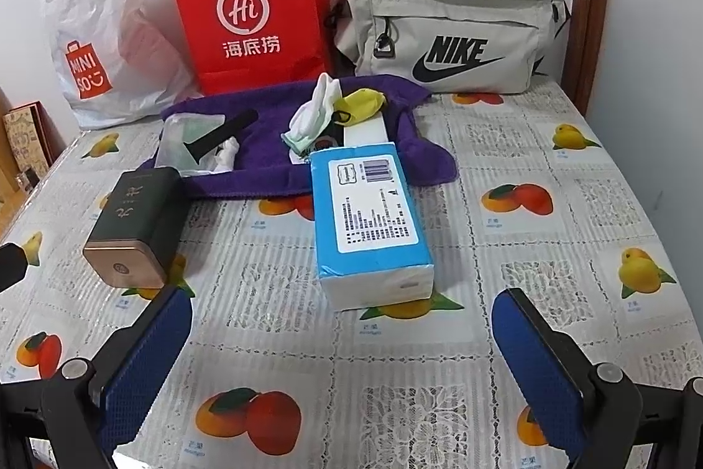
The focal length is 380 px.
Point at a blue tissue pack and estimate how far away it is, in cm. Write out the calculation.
Location: (373, 258)
Endpoints: (315, 231), (419, 220)
Apparent size = sqrt((419 - 315)^2 + (231 - 220)^2) = 105 px
Actual size: about 8.7 cm
Distance from the camera = focal length * actual size / apparent size = 380 * 8.7 / 105 = 31.5 cm
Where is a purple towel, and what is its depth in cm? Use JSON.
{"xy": [263, 171], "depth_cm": 41.3}
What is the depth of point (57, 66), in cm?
53.9
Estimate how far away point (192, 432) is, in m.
0.234
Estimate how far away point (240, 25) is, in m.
0.549
